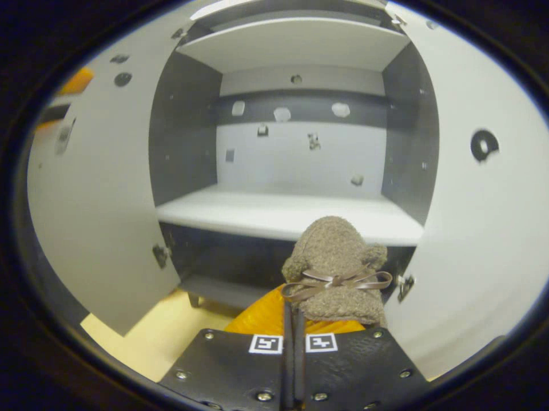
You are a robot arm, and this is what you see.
Q1. The spot at pixel (185, 166) and the brown fuzzy shoe at (335, 257): which one is nearer to the camera? Format: JSON
A1. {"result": "brown fuzzy shoe at (335, 257)"}

Q2. The spot at pixel (180, 212) and the spot at pixel (208, 160): which one is nearer to the camera? Format: JSON
A2. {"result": "spot at pixel (180, 212)"}

Q3. The spot at pixel (229, 310) and the spot at pixel (152, 258): which one is nearer to the camera? Format: JSON
A3. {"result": "spot at pixel (152, 258)"}

Q4. The spot at pixel (436, 199) and the spot at pixel (180, 192): which one is nearer to the camera? Format: JSON
A4. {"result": "spot at pixel (436, 199)"}

Q5. Estimate the real-world distance between the brown fuzzy shoe at (335, 257) and the spot at pixel (185, 166). Answer in mm. Format: JSON
A5. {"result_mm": 404}

Q6. Estimate the distance that separates the spot at pixel (180, 212) and the spot at pixel (436, 199). Answer in mm. Format: JSON
A6. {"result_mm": 412}

